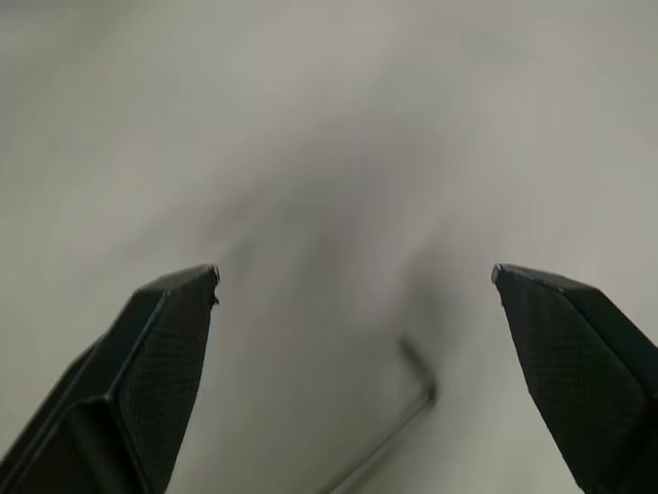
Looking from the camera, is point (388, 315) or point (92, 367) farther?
point (388, 315)

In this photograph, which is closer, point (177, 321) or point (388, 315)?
point (177, 321)

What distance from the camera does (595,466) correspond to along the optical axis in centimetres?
6.5

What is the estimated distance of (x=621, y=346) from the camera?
0.203ft

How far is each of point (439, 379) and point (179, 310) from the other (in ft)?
0.33

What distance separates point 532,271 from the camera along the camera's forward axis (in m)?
0.09

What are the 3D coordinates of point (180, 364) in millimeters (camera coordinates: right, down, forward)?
(-27, 22, 75)

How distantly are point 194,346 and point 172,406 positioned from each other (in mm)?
15

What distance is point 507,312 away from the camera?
9.8 cm

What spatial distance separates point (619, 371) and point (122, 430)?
73mm

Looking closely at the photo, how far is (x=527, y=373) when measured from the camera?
0.285 ft

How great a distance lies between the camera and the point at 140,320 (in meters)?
0.07

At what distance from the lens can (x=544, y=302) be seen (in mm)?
79

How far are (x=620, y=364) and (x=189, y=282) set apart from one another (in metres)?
0.08

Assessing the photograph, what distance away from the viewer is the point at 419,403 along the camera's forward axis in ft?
0.45

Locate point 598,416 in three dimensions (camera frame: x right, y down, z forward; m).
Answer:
(0.044, 0.027, 0.064)

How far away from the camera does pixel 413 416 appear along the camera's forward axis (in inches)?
5.33

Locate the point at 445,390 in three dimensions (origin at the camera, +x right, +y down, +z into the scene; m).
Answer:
(0.042, 0.049, 0.139)
